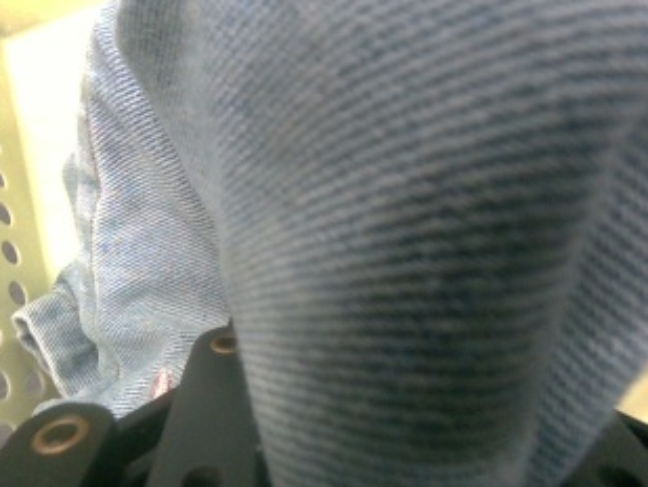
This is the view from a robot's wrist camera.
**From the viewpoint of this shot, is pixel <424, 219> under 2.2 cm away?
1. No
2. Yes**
1. No

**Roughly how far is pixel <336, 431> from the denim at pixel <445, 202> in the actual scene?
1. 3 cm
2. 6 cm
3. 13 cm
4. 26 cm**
1. 3 cm

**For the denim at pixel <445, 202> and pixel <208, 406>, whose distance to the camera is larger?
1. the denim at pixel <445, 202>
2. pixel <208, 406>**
2. pixel <208, 406>

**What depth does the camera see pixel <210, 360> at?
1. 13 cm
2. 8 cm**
2. 8 cm

